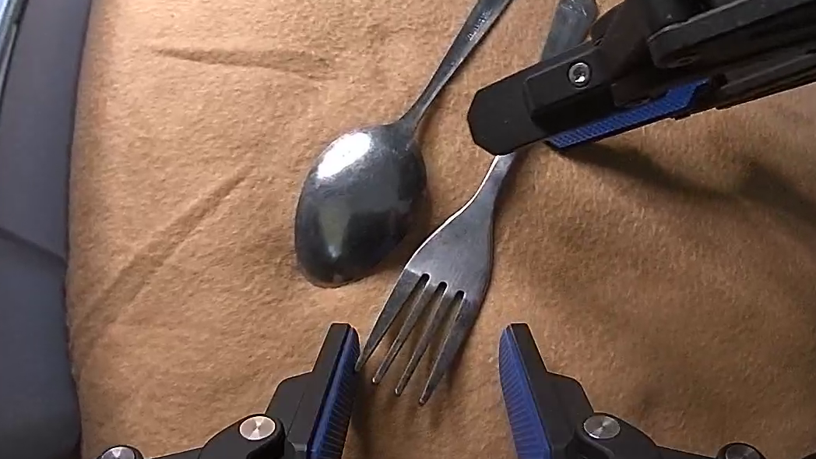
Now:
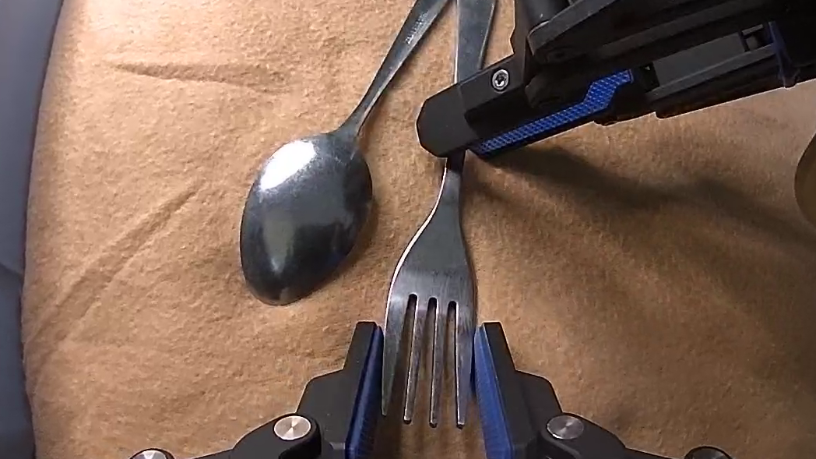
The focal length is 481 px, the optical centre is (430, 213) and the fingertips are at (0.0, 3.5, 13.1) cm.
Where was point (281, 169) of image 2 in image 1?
[339, 158]
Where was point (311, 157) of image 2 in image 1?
[369, 148]
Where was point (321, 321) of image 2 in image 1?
[369, 301]
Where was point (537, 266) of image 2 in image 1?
[575, 254]
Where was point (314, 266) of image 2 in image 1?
[367, 251]
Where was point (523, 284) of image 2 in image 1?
[561, 271]
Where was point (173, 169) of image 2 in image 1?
[221, 155]
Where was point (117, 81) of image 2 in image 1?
[159, 66]
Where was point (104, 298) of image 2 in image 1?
[155, 282]
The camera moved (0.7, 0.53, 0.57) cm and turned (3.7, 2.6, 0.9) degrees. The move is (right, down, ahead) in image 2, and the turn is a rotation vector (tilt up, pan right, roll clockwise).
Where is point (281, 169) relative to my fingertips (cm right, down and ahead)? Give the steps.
In image 1: (339, 158)
Lens distortion: too large to triangulate
Depth by eye ≈ 13.3 cm
Right of the camera ≈ -4.3 cm
Down from the camera ≈ -1.3 cm
Offset = (right, down, depth) - fingertips = (-4.3, -1.3, 13.3) - (0.0, 3.5, 13.1) = (-4.3, -4.8, 0.2) cm
Between the fingers? no
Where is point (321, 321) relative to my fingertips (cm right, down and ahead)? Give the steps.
In image 1: (369, 301)
Lens distortion: too large to triangulate
Depth by eye ≈ 12.4 cm
Right of the camera = (x - centre x) · depth / focal length = (321 - 430) · 12.4 / 481 = -2.8 cm
Down from the camera = (y - centre y) · depth / focal length = (321 - 213) · 12.4 / 481 = 2.8 cm
Offset = (right, down, depth) - fingertips = (-2.8, 2.8, 12.4) - (0.0, 3.5, 13.1) = (-2.8, -0.7, -0.7) cm
Between the fingers? maybe
